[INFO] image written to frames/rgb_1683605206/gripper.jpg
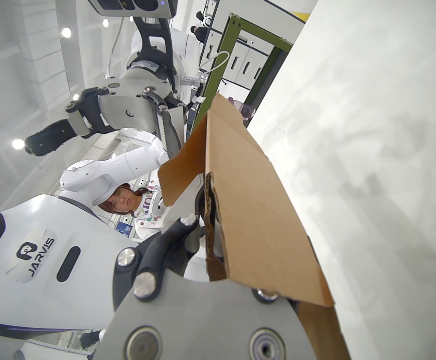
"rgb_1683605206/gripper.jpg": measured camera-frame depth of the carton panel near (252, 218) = 3.3 in
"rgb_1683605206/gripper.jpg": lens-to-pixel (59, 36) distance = 135.5 in
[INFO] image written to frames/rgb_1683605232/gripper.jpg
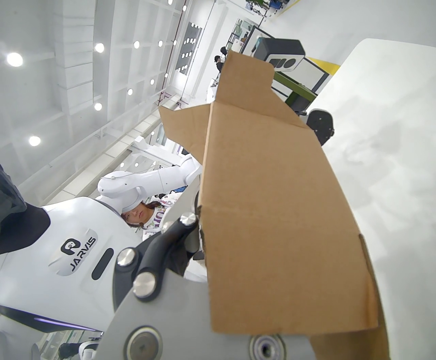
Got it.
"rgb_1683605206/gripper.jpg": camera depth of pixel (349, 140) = 8.9 in
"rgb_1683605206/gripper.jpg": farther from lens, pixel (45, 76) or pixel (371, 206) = pixel (45, 76)
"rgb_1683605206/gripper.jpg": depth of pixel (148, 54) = 7.3 in
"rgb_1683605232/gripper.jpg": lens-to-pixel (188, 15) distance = 229.6 in
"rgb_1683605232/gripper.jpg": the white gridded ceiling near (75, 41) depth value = 135.3 in
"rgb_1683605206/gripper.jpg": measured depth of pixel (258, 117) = 21.9 in
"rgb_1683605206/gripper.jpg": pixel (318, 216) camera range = 9.8 in
